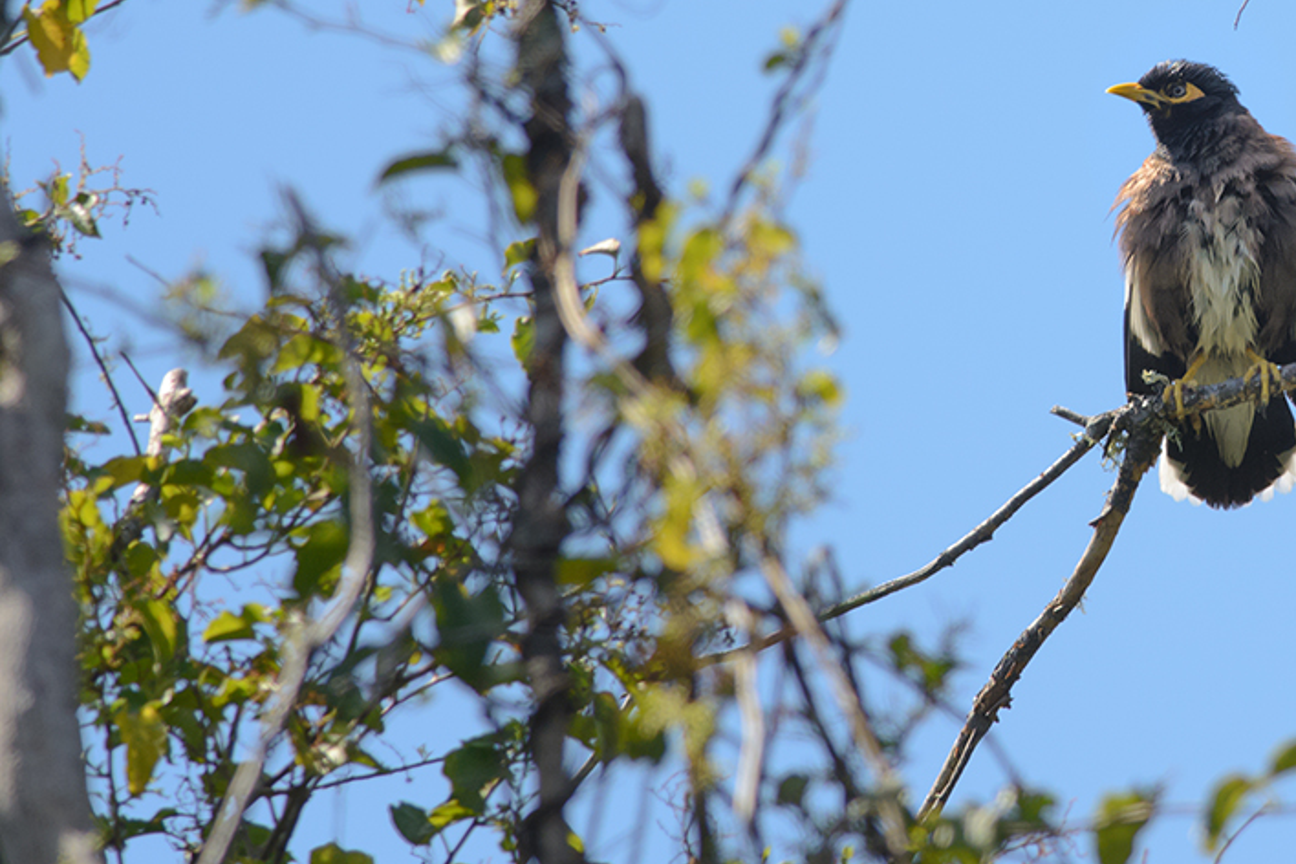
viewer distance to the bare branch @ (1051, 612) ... 41.1 inches
